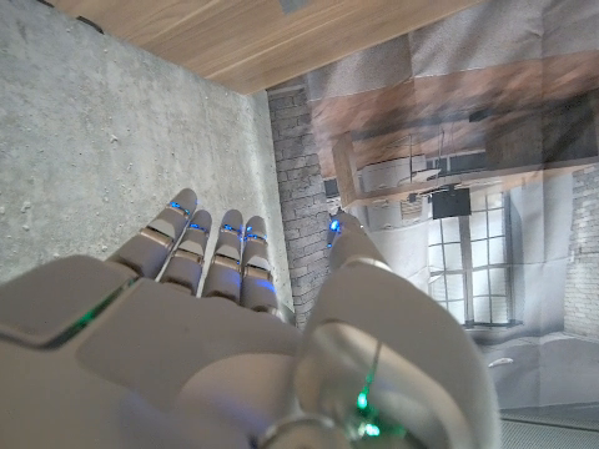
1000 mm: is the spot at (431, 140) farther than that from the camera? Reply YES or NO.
NO

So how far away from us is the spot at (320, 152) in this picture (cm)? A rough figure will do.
Looks like 69 cm.

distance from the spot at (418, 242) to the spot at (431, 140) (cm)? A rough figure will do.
About 21 cm.

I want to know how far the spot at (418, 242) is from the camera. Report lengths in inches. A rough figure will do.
26 in.

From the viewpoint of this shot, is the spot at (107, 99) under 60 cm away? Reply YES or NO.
YES

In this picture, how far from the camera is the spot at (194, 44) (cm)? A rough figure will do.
The depth is 44 cm.

